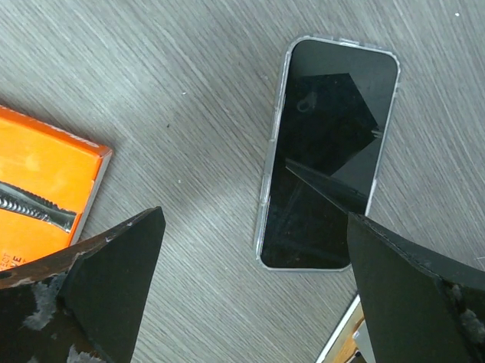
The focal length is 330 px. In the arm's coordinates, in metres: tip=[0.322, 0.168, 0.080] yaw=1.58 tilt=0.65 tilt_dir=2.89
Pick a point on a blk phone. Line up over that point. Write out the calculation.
Blk phone: at (340, 73)
Going straight down, the gripper lands at: (235, 180)
Gap right in the image ≈ 0.062 m
Gap up in the image ≈ 0.065 m
Image right, in the arm's axes = (cos(yaw), sin(yaw)) = (cos(1.58), sin(1.58)) = (-0.009, 1.000)
Image up, in the arm's axes = (-sin(yaw), cos(yaw)) = (-1.000, -0.009)
Move = gap right · image right + gap up · image up = 0.062 · (-0.009, 1.000) + 0.065 · (-1.000, -0.009) = (-0.066, 0.061) m
Goal = tip + move = (0.322, 0.168) + (-0.066, 0.061) = (0.256, 0.229) m
Distance to move = √((-0.066)² + 0.061²) = 0.090 m
Lined up before the move (within 0.02 m)? 0.090 ≥ 0.02, so no
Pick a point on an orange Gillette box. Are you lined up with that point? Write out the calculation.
Orange Gillette box: at (18, 171)
Going straight down, the gripper lands at: (235, 180)
Gap right in the image ≈ -0.115 m
Gap up in the image ≈ 0.015 m
Image right, in the arm's axes = (cos(yaw), sin(yaw)) = (cos(1.58), sin(1.58)) = (-0.009, 1.000)
Image up, in the arm's axes = (-sin(yaw), cos(yaw)) = (-1.000, -0.009)
Move = gap right · image right + gap up · image up = -0.115 · (-0.009, 1.000) + 0.015 · (-1.000, -0.009) = (-0.014, -0.115) m
Goal = tip + move = (0.322, 0.168) + (-0.014, -0.115) = (0.308, 0.053) m
Distance to move = √((-0.014)² + (-0.115)²) = 0.116 m
Lined up (within 0.02 m)? 0.116 ≥ 0.02, so no
